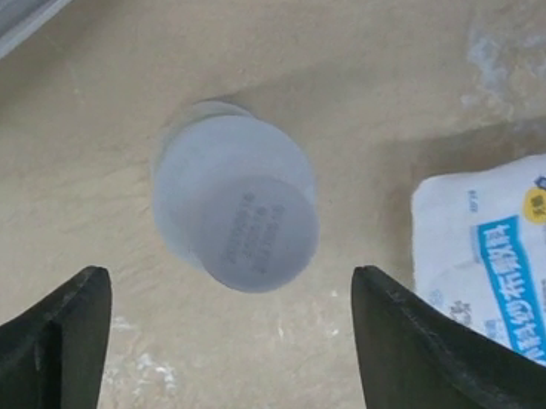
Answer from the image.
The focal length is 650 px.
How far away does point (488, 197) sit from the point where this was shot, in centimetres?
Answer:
23.8
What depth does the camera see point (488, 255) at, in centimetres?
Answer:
24.8
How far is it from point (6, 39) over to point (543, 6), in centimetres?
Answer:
19.6
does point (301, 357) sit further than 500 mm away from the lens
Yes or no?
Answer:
no
